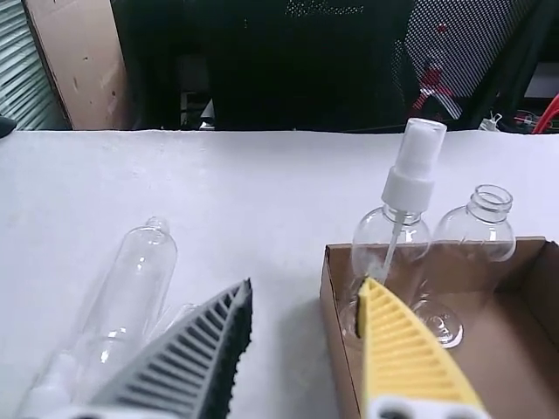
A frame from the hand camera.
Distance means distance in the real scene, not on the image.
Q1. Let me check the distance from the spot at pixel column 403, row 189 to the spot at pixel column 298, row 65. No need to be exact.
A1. about 43 centimetres

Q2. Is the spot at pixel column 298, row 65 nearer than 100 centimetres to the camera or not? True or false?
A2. true

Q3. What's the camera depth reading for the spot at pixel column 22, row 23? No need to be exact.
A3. about 79 centimetres

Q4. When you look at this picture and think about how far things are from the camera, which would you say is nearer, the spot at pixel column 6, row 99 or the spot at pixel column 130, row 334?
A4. the spot at pixel column 130, row 334

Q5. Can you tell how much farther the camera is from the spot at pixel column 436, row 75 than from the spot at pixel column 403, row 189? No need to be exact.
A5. about 38 centimetres

